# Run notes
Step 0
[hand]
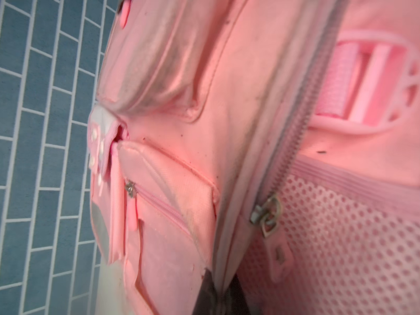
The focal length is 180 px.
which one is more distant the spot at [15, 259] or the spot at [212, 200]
The spot at [15, 259].
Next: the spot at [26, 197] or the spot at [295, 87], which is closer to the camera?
The spot at [295, 87].
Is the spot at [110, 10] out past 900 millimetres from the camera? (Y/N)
N.
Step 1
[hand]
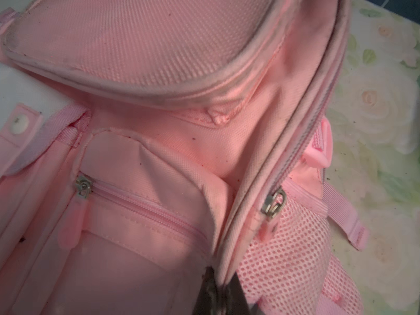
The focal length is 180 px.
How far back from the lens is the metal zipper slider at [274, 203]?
79 millimetres.
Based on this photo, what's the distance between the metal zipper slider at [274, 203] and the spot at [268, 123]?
35 millimetres.
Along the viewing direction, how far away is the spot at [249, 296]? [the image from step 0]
86 millimetres.
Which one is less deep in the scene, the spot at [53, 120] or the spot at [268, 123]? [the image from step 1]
The spot at [268, 123].
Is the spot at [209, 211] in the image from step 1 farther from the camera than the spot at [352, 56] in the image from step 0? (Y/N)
Y.
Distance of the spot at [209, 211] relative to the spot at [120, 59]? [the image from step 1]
94 millimetres.
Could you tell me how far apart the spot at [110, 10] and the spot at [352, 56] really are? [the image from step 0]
653 millimetres.
